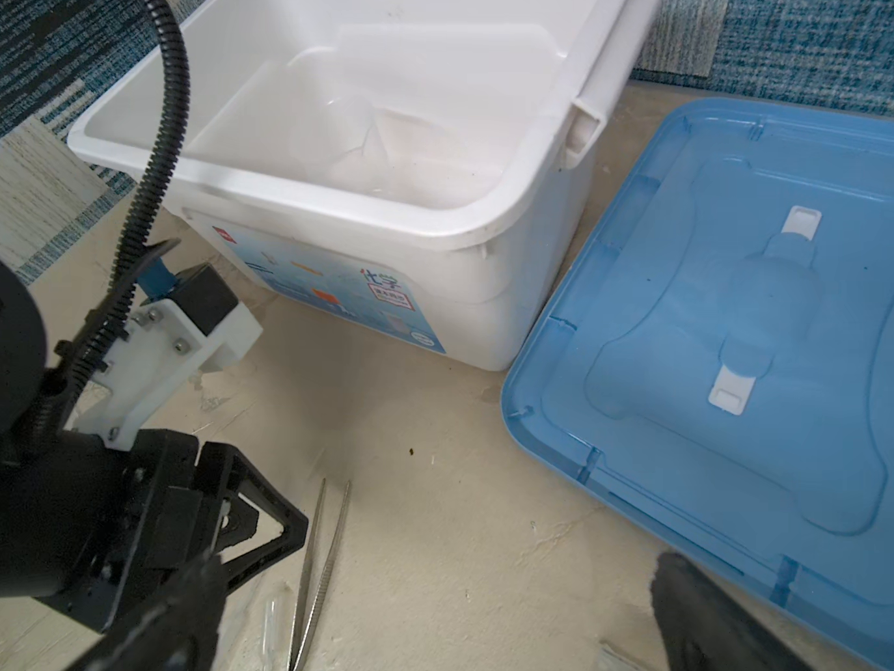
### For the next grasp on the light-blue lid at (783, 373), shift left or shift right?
right

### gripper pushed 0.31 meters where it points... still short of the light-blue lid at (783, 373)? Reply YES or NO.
NO

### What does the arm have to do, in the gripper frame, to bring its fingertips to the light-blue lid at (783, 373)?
0.212 meters right / 0.054 meters down / 0.166 meters forward

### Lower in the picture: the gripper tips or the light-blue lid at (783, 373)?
the gripper tips

